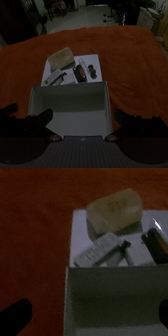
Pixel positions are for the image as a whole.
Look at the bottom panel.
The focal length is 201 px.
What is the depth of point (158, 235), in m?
0.534
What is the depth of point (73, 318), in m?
0.434
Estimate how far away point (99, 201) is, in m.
0.525
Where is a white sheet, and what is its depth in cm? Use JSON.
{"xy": [79, 224], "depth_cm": 58.7}
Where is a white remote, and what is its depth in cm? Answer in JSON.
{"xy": [98, 252], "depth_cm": 52.2}
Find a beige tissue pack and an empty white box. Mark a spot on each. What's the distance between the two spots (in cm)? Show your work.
Beige tissue pack: pixel (115, 213), depth ≈ 54.7 cm
Empty white box: pixel (148, 280), depth ≈ 43.1 cm
Offset in the image plane ≈ 18.0 cm
Depth offset = 54.7 − 43.1 = 11.6 cm
Distance = √(offset in the image plane² + depth offset²) = √(18.0² + 11.6²) = 21.4 cm
